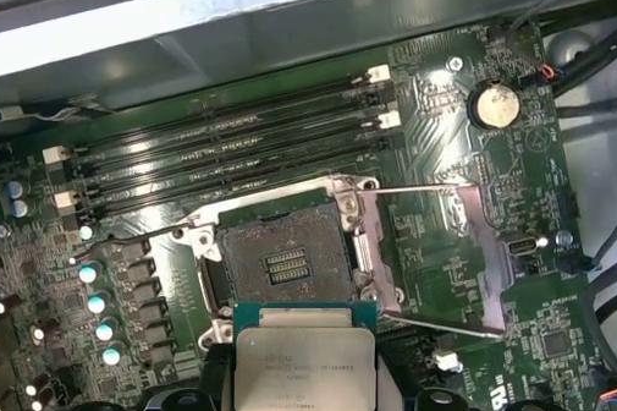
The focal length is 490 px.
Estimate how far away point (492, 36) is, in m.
0.228
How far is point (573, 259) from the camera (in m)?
0.230
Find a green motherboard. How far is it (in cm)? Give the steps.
Position in the image: (31, 209)
Edges: (11, 318), (576, 215)
Size in the image = sqrt((576 - 11)**2 + (318 - 215)**2) = 574 px
Physical size ~ 28.1 cm
Depth = focal length * physical size / size in the image = 490 * 28.1 / 574 = 24.0 cm
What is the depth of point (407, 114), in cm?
23.1
